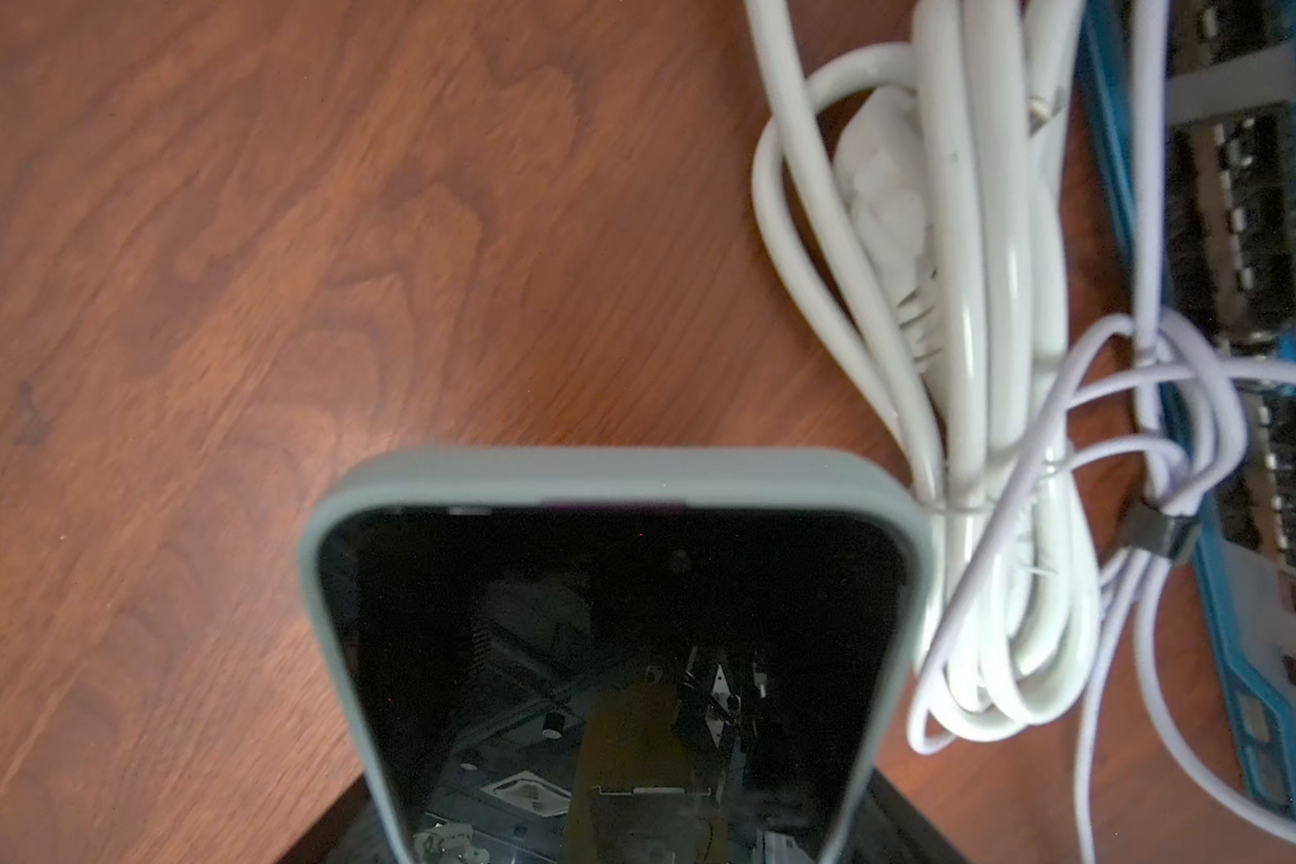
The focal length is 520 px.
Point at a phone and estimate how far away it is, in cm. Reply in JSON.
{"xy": [671, 780], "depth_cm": 8.3}
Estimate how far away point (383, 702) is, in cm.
7.3
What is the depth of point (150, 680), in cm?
14.5
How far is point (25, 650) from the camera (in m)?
0.138
